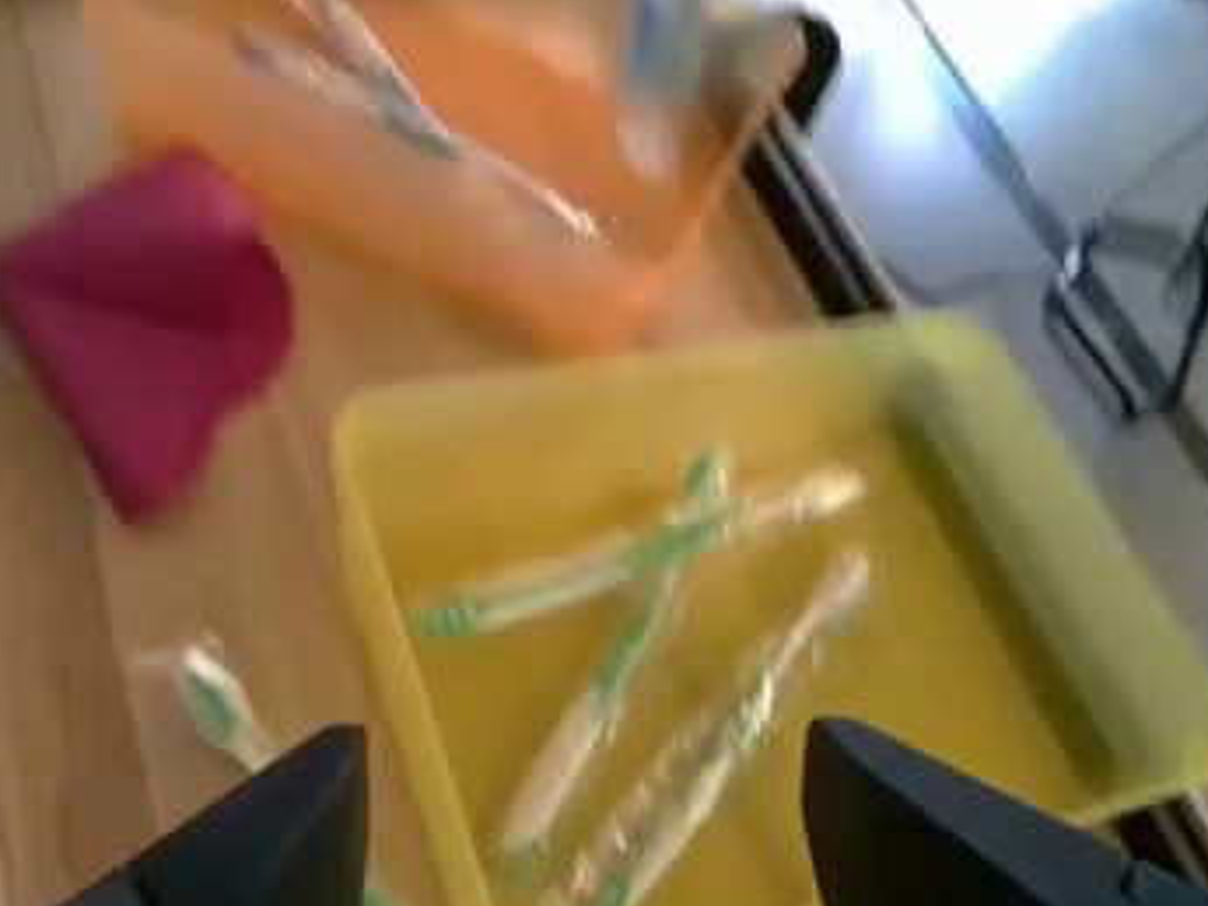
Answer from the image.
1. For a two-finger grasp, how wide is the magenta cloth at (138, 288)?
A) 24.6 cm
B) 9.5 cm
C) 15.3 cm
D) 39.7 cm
B)
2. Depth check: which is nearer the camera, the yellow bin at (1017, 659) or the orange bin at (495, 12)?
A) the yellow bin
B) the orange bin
A)
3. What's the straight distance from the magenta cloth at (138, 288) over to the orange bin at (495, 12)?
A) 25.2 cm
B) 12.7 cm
A)
